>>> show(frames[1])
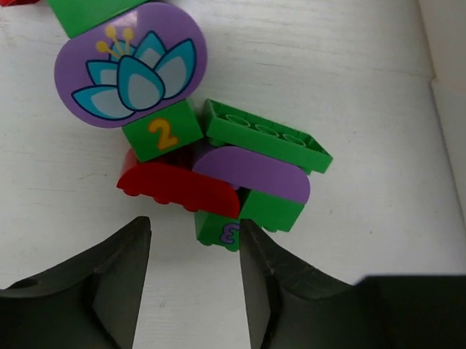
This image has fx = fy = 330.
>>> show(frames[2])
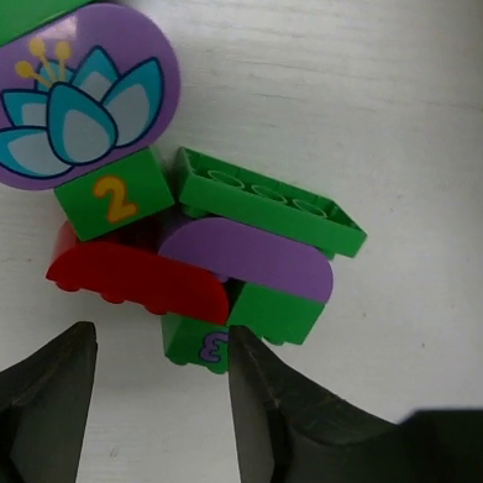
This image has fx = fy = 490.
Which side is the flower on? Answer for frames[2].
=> Left
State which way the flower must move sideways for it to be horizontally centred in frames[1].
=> Right
